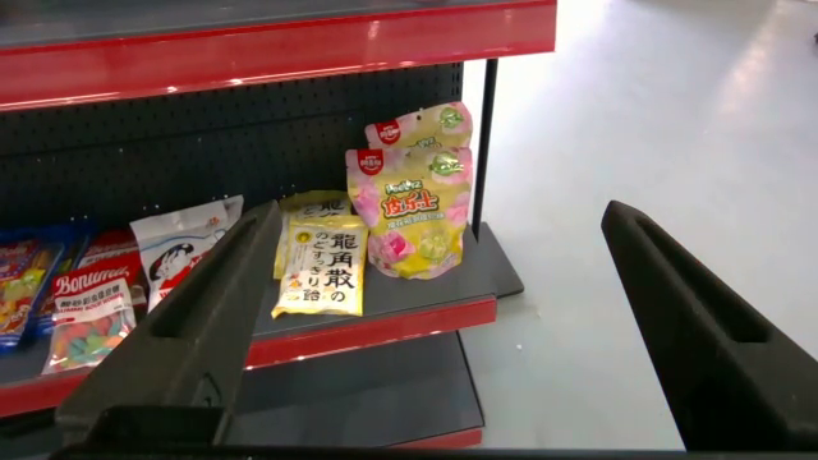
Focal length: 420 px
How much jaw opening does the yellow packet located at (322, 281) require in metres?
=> 0.119 m, roughly.
